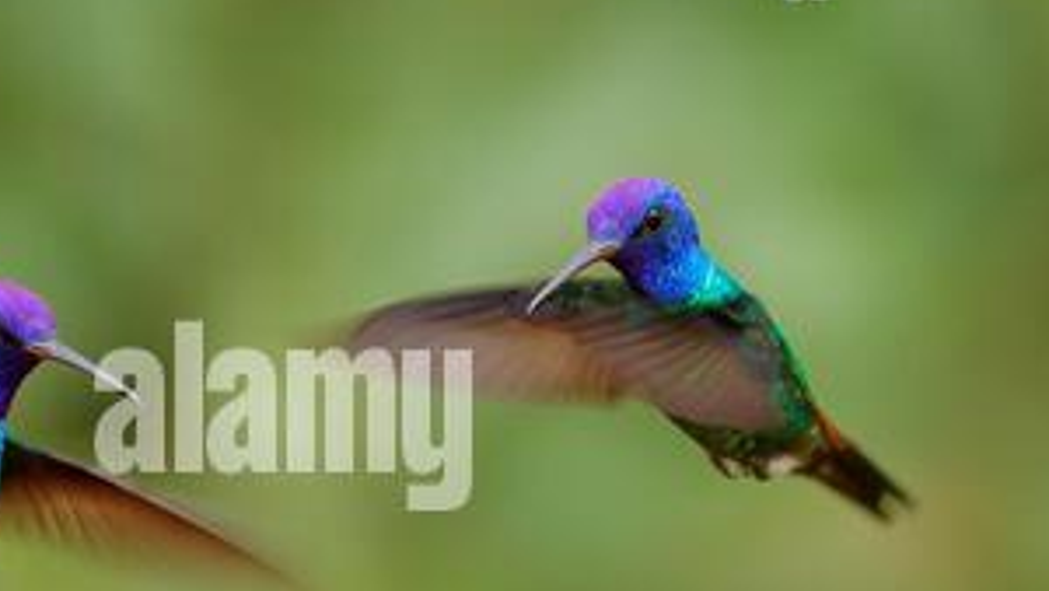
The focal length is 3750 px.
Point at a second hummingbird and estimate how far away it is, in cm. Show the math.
Pixel: (652, 347)
Endpoints: (393, 305), (910, 501)
Size in the image = sqrt((910 - 393)**2 + (501 - 305)**2) = 553 px
True size ~ 9.1 cm
Distance = focal length * true size / size in the image = 3750 * 9.1 / 553 = 61.7 cm
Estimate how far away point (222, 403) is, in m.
0.855
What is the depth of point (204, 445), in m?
0.836
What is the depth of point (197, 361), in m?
0.851
